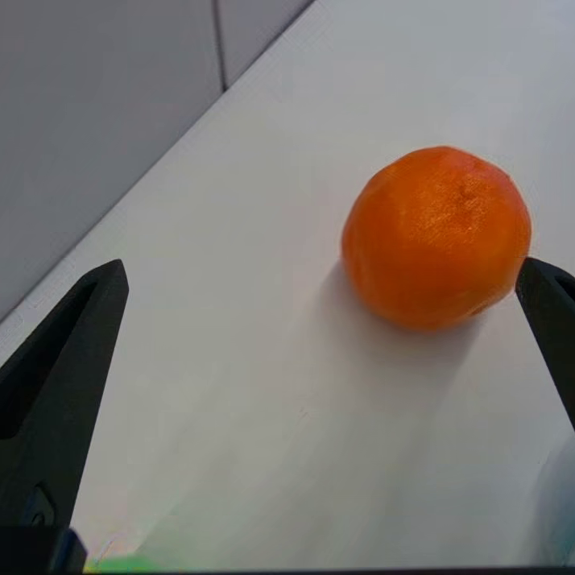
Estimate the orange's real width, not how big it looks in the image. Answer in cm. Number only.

7.6

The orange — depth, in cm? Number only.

19.1

